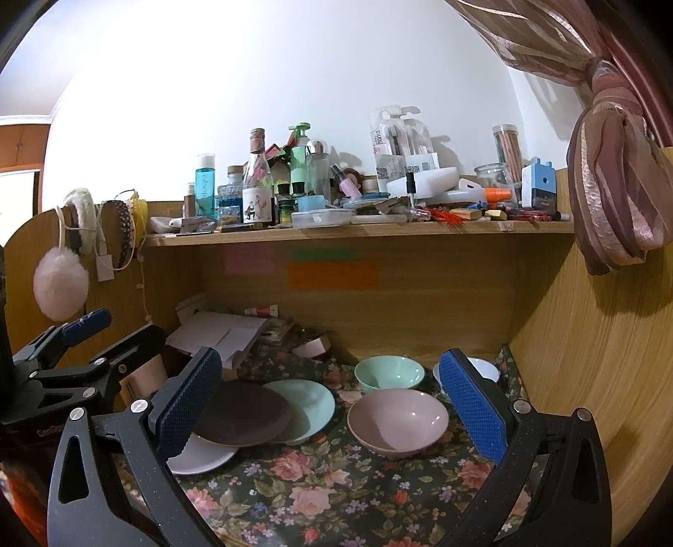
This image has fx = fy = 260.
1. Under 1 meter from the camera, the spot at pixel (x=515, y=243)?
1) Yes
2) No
1
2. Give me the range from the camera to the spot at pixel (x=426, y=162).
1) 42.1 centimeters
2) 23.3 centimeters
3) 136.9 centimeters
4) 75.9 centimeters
1
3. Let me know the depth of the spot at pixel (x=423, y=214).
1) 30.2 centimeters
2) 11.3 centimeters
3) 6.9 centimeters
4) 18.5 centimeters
1
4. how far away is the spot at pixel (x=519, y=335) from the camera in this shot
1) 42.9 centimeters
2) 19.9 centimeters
1
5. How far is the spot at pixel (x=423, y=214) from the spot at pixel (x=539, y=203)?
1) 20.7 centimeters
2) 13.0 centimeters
1
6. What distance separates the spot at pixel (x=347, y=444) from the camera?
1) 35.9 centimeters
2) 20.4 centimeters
1
